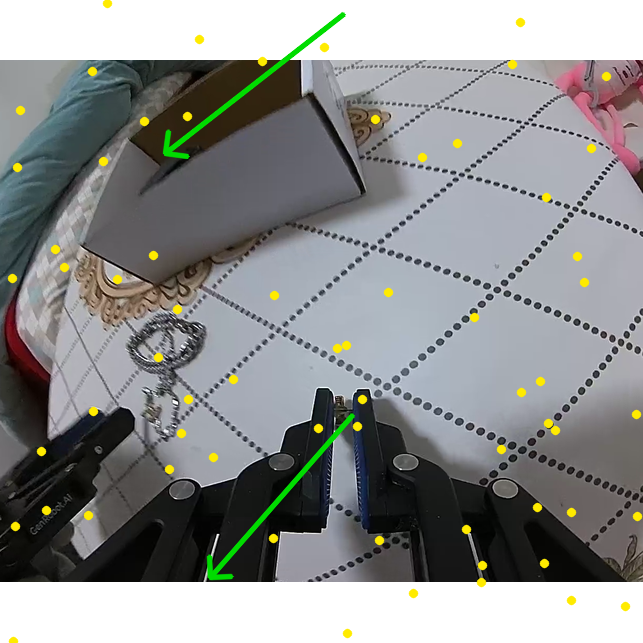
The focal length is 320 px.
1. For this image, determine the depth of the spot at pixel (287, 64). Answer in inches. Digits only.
7.1
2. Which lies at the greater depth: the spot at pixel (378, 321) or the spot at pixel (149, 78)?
spot at pixel (149, 78)
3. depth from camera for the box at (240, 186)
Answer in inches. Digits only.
6.0
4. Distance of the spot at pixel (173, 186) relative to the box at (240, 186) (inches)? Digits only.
1.4
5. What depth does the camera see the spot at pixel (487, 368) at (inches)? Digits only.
4.6
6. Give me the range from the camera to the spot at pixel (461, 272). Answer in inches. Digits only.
5.2
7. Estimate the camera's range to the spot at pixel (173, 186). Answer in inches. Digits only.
5.7
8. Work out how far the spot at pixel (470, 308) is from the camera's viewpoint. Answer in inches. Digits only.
5.0
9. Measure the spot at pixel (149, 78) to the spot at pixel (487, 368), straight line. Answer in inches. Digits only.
36.8
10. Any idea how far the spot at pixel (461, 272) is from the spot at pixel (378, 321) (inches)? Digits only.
1.7
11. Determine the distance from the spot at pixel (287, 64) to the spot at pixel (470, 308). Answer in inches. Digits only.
8.3
